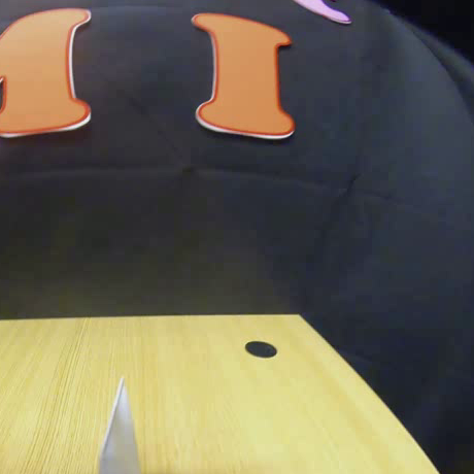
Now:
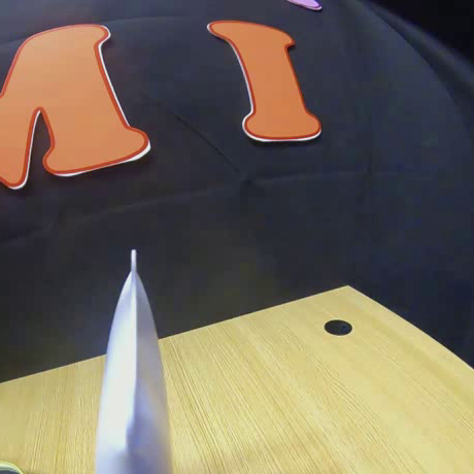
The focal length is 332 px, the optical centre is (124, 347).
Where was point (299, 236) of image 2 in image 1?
[243, 240]
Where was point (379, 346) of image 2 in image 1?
[298, 379]
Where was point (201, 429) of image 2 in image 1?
[47, 405]
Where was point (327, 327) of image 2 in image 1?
[248, 346]
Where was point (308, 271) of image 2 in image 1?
[248, 283]
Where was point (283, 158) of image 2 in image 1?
[239, 153]
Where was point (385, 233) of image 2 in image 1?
[356, 264]
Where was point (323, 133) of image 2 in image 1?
[294, 135]
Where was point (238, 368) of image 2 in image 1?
[124, 360]
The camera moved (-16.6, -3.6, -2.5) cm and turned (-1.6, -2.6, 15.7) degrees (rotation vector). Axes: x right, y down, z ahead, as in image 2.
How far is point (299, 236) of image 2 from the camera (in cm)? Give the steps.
Same point in image 1: (243, 240)
Lens distortion: too large to triangulate
Estimated depth ≈ 52.6 cm
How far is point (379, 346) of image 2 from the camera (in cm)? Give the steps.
Same point in image 1: (298, 379)
Lens distortion: too large to triangulate
Estimated depth ≈ 46.3 cm
